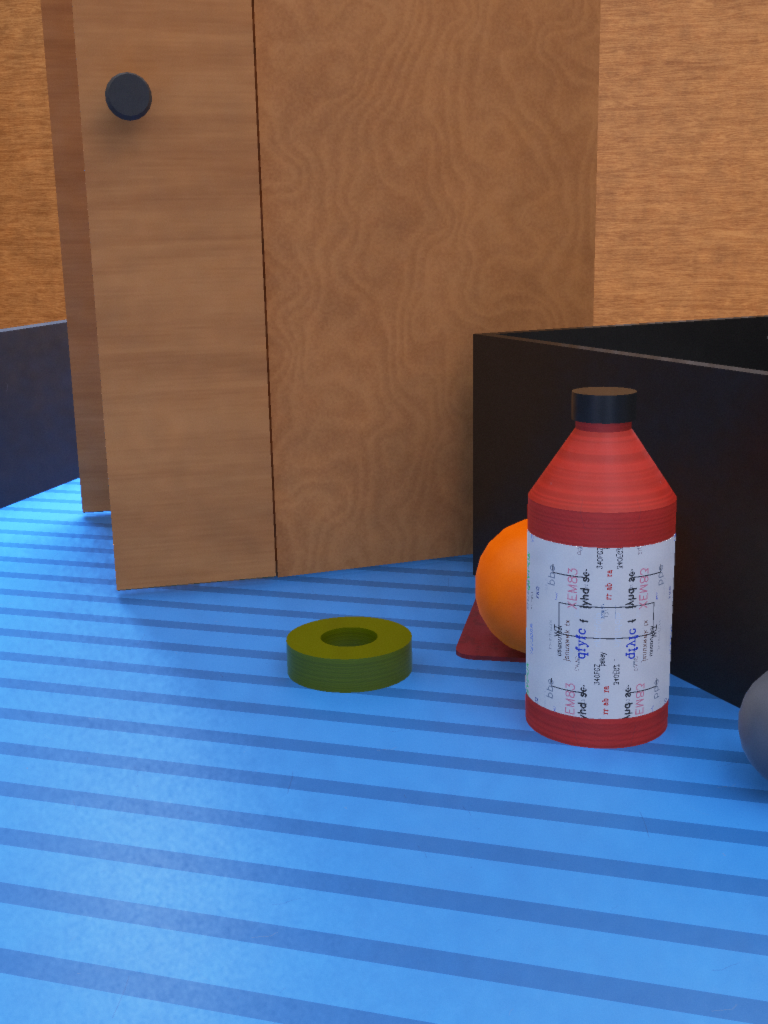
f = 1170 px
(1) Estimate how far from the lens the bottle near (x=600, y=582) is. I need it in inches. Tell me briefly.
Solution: Roughly 20.9 inches.
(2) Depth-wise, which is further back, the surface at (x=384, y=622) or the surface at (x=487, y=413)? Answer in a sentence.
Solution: The surface at (x=487, y=413) is further.
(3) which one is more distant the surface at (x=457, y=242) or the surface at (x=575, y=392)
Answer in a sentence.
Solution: The surface at (x=457, y=242) is further.
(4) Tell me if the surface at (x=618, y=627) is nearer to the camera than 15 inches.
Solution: No.
